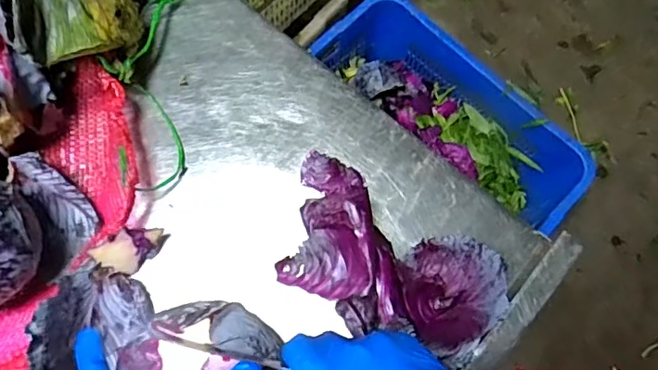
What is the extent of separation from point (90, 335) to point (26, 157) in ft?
0.60

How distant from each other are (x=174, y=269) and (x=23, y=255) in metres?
0.12

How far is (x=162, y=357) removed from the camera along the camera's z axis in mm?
350

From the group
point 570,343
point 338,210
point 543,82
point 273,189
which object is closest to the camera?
point 338,210

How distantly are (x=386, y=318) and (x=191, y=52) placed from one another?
318mm

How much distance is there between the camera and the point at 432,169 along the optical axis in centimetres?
49.7

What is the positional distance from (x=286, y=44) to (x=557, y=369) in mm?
1028

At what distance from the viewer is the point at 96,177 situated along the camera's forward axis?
0.50 metres

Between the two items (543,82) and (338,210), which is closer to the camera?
(338,210)

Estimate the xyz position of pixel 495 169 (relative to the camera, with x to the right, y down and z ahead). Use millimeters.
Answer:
(359, -34, 1145)

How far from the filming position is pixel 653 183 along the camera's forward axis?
4.151 ft

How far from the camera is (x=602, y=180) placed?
4.137 feet

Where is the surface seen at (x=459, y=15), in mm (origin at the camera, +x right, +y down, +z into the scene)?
(334, -433, 1358)

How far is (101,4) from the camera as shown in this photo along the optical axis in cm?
46.0

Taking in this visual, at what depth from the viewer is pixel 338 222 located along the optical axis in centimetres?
44.7

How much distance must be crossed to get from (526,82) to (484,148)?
0.31m

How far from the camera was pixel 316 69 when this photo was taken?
0.53 metres

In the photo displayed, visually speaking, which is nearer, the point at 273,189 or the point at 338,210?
the point at 338,210

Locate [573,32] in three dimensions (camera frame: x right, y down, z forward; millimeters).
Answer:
(607, -378, 1320)

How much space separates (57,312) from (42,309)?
0.055 ft

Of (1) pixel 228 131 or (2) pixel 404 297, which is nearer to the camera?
(2) pixel 404 297

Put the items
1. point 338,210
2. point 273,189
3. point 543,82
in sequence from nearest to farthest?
point 338,210
point 273,189
point 543,82

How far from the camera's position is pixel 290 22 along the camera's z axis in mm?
1054
